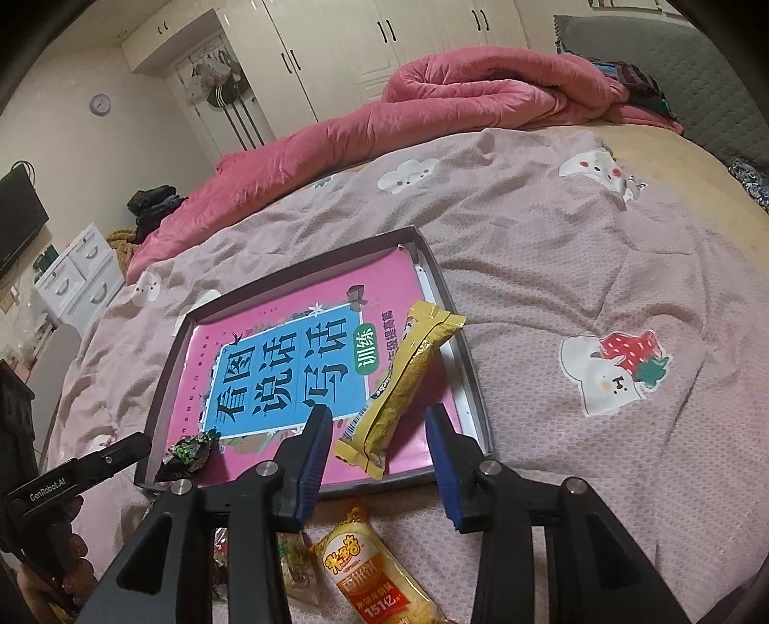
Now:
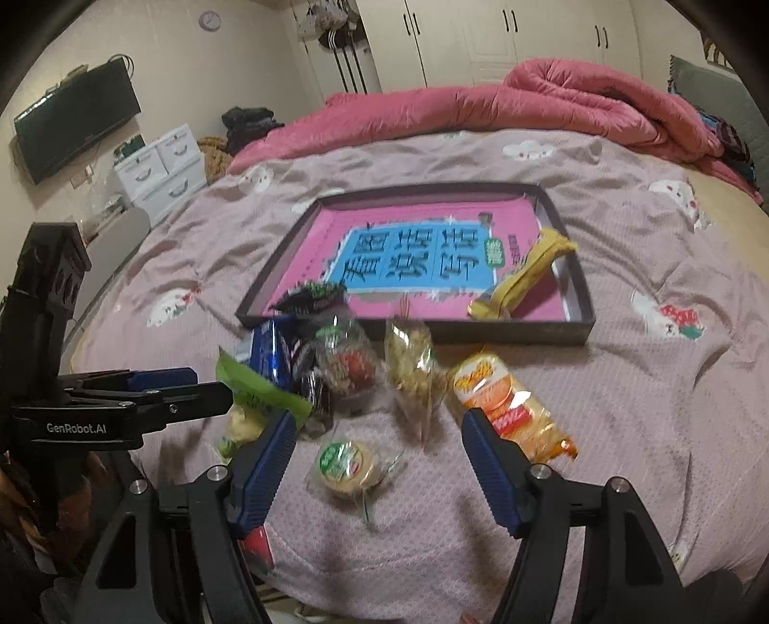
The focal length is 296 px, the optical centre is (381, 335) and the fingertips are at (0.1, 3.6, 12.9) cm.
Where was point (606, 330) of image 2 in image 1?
[522, 432]
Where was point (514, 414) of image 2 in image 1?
[387, 600]
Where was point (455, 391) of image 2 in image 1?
[325, 572]
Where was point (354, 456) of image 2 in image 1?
out of view
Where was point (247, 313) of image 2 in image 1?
[143, 482]
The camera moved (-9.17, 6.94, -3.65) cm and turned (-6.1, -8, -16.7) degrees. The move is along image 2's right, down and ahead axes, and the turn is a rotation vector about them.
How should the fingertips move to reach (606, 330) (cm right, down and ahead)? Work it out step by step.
In image 1: (522, 432)
Lens distortion: too large to triangulate
Depth by eye ≈ 18.3 cm
Right of the camera ≈ 17.8 cm
Down from the camera ≈ -0.4 cm
From the fingertips = (right, down, depth) - fingertips = (17.8, -0.4, 18.3) - (0.1, 3.6, 12.9) = (17.7, -4.0, 5.4) cm
Between the fingers? no
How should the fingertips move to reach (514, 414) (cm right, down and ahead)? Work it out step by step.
In image 1: (387, 600)
Lens distortion: too large to triangulate
Depth by eye ≈ 14.9 cm
Right of the camera ≈ 7.4 cm
Down from the camera ≈ 4.4 cm
From the fingertips = (right, down, depth) - fingertips = (7.4, 4.4, 14.9) - (0.1, 3.6, 12.9) = (7.3, 0.8, 2.0) cm
Between the fingers? no
